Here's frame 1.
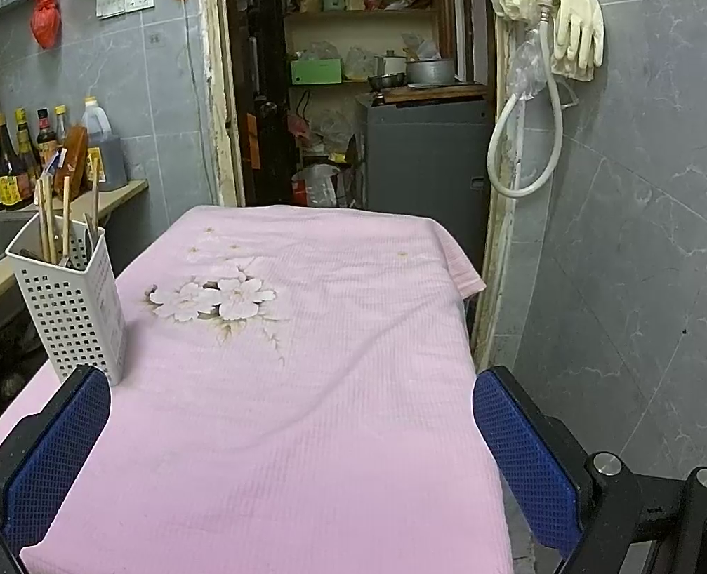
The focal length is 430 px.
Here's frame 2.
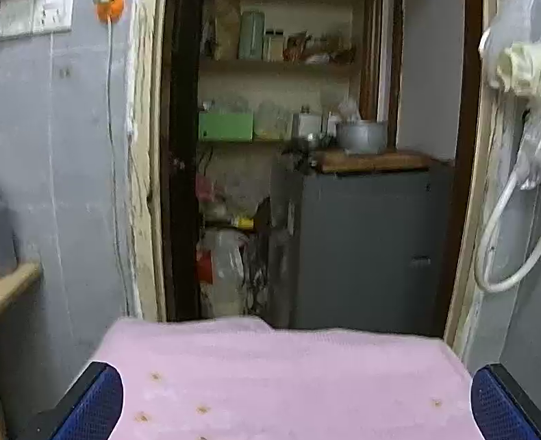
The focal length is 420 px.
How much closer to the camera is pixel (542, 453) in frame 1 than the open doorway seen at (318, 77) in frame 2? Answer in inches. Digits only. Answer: 78.2
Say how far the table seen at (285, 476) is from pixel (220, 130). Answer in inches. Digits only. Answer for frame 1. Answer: 35.6
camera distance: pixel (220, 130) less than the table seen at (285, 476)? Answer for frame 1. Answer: No.
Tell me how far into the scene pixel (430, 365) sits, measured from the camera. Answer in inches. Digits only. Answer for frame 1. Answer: 17.4
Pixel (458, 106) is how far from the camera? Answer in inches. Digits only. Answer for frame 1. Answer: 50.7
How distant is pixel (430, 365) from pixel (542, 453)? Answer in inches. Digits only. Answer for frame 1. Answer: 14.5
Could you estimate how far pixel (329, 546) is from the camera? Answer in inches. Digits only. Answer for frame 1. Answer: 10.6
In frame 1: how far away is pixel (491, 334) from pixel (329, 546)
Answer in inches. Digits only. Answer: 42.0
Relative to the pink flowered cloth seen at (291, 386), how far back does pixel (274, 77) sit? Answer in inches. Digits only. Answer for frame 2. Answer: 62.5
